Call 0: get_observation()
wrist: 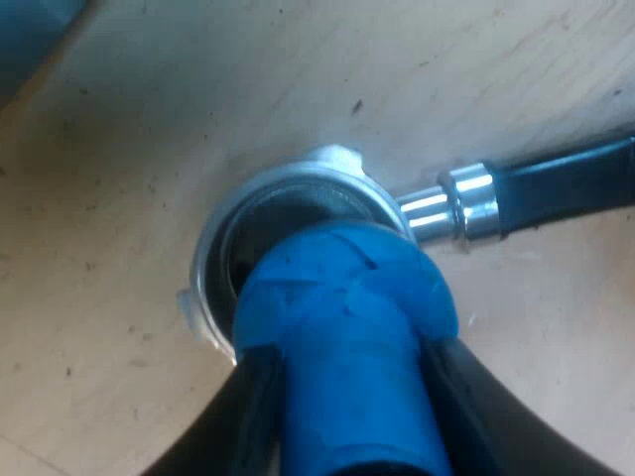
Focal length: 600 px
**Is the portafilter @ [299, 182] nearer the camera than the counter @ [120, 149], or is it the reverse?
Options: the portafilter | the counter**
the portafilter

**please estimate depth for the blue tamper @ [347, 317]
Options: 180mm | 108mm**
108mm

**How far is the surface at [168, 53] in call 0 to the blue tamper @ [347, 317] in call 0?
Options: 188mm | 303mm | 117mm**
117mm

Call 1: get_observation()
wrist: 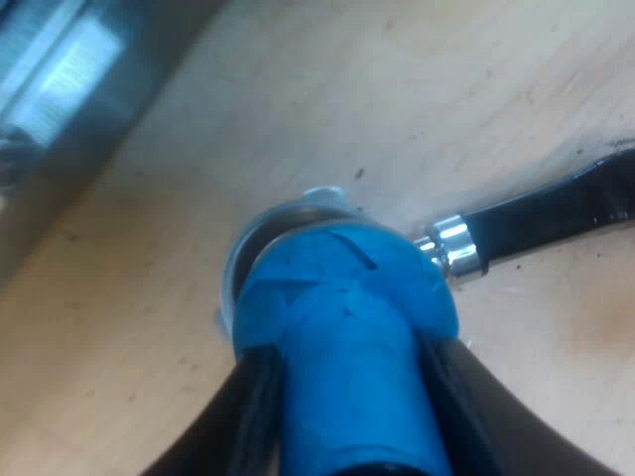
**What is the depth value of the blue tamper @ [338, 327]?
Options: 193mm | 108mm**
108mm

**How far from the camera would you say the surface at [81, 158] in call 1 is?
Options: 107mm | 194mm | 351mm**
194mm

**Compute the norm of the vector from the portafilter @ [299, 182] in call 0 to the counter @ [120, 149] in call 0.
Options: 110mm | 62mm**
62mm

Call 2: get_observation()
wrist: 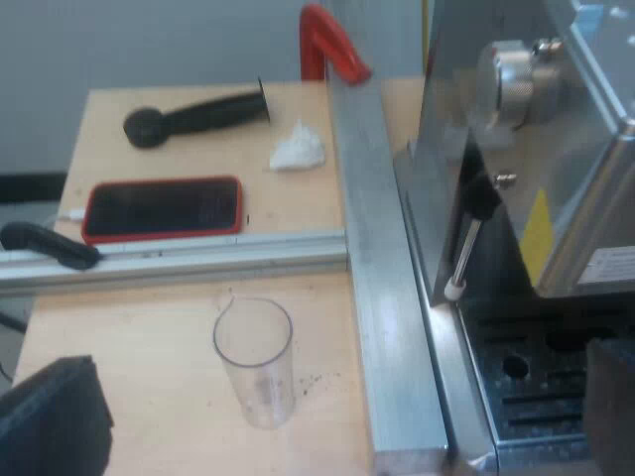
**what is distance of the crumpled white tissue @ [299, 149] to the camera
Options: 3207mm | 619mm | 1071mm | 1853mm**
619mm

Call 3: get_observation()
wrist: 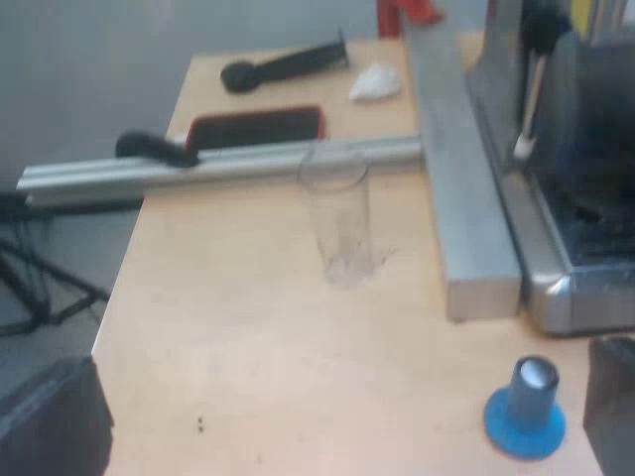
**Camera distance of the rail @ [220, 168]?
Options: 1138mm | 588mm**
588mm

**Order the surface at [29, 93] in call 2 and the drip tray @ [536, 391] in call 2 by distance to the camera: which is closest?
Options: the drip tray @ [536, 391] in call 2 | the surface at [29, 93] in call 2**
the drip tray @ [536, 391] in call 2

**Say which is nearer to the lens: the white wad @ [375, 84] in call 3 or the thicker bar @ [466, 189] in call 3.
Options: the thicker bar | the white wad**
the thicker bar

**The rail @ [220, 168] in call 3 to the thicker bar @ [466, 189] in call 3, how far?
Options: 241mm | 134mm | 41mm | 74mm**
241mm

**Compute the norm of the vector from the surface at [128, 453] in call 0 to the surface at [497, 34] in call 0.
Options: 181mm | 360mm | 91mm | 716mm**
181mm

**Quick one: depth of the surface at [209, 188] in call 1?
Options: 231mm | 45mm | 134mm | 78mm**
231mm

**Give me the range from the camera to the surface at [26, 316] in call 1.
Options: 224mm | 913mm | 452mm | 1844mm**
224mm

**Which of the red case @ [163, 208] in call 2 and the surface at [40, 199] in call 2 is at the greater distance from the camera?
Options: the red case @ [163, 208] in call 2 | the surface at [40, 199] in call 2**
the surface at [40, 199] in call 2

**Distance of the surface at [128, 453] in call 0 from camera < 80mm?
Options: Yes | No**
No

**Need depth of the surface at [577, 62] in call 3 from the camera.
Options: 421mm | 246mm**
421mm

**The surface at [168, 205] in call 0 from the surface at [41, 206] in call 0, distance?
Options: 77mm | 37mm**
37mm

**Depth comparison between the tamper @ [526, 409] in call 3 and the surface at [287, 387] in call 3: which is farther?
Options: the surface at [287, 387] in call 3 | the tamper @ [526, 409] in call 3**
the surface at [287, 387] in call 3

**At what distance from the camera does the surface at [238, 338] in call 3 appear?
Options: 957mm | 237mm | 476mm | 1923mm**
476mm

